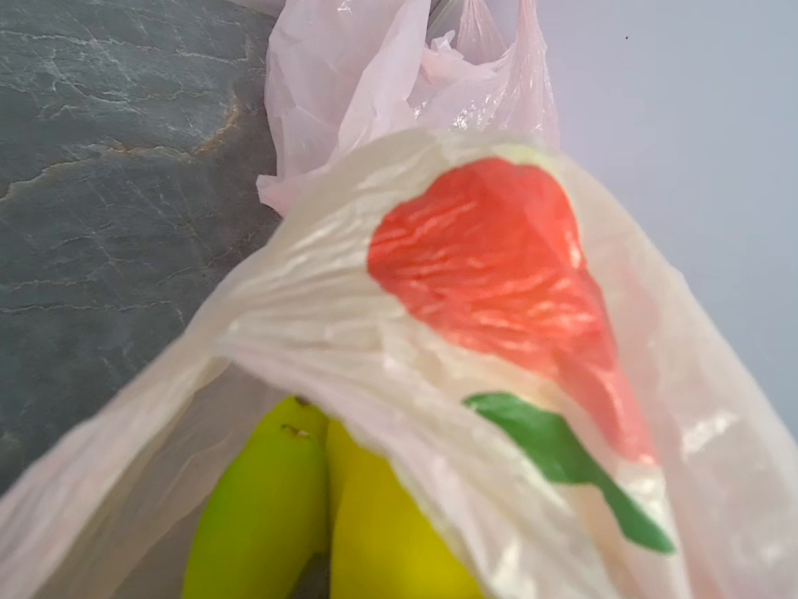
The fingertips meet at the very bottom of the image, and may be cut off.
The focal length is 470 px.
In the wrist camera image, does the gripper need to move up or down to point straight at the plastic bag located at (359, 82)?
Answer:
Up.
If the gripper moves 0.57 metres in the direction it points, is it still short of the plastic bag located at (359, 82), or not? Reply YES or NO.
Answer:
NO.
